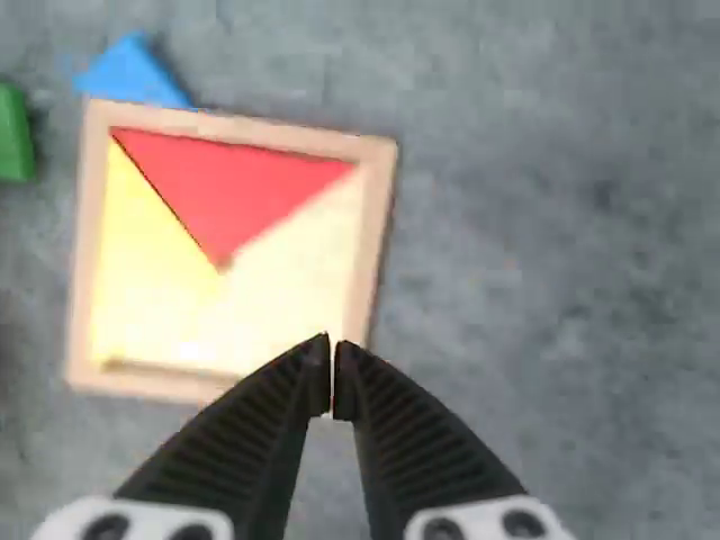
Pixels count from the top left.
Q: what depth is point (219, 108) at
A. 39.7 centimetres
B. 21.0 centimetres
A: B
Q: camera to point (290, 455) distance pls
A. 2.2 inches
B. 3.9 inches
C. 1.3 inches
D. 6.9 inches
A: B
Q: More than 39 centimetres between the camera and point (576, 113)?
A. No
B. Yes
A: A
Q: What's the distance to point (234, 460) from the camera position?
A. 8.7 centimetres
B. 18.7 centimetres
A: A
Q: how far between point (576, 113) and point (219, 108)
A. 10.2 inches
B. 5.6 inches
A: B
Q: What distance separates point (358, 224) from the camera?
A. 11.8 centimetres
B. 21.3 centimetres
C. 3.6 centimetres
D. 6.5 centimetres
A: B
